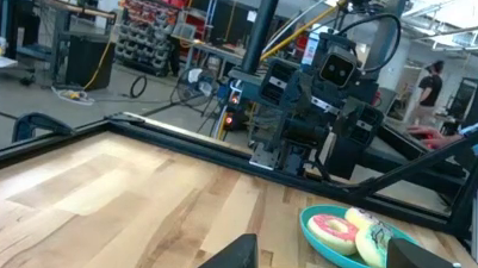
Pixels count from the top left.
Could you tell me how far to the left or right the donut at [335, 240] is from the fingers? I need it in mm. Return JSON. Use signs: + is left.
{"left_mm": -44}
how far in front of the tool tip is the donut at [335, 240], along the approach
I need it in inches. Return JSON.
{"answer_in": 13.9}
